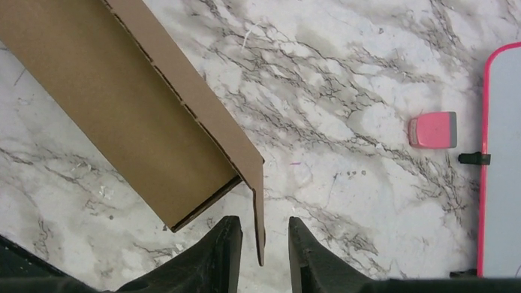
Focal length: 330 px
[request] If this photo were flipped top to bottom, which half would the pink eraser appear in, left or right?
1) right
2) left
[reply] 1
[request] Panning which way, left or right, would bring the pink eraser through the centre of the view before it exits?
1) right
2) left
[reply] 1
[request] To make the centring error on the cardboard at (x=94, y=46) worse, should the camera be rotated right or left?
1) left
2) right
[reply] 2
